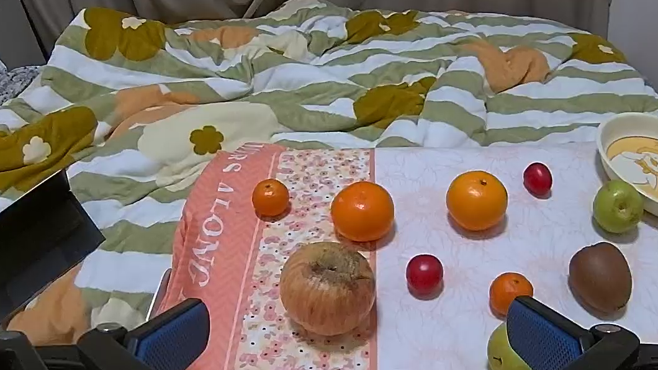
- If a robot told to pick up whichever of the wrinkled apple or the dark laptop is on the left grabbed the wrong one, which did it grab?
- The wrinkled apple.
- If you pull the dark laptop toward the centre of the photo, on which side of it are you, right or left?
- Right.
